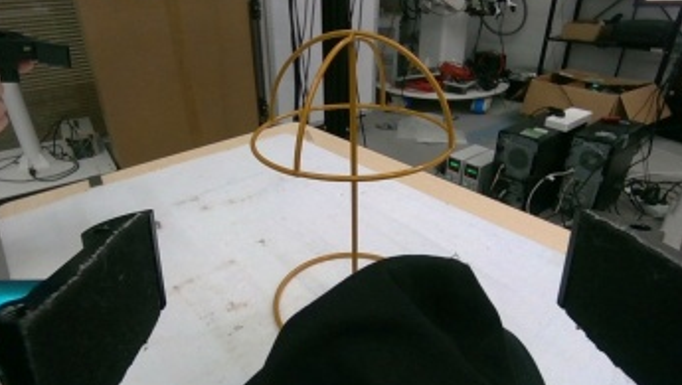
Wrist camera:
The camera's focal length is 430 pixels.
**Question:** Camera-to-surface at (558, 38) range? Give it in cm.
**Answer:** 296

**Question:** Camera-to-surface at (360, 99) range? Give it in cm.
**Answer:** 273

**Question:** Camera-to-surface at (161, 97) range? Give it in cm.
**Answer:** 203

